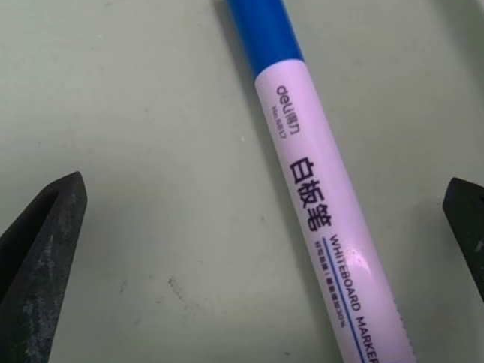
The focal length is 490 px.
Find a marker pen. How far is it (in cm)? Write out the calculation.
Location: (339, 246)
Opposite edges: (299, 222), (358, 202)
Size in pixels = √((358 - 299)² + (222 - 202)²) = 62 px
Real size ≈ 1.5 cm
Distance = focal length × real size / size in pixels = 490 × 1.5 / 62 = 11.9 cm
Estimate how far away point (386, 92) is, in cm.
14.5
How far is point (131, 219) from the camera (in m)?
0.14
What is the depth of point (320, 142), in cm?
12.4
